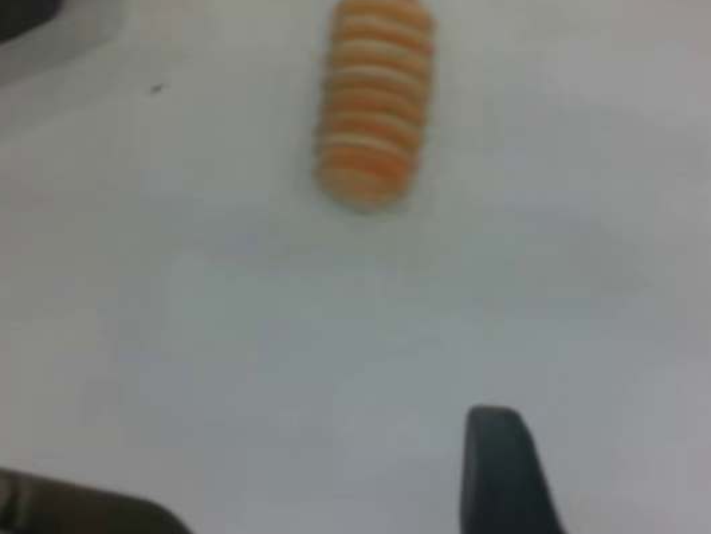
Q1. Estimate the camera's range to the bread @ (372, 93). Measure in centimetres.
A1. 46.0 cm

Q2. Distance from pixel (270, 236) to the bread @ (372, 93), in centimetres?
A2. 10.0 cm

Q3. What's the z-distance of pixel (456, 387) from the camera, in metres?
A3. 0.434 m

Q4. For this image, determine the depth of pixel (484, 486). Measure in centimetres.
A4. 10.0 cm

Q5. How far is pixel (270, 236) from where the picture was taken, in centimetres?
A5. 47.2 cm

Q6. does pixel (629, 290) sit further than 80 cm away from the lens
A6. no

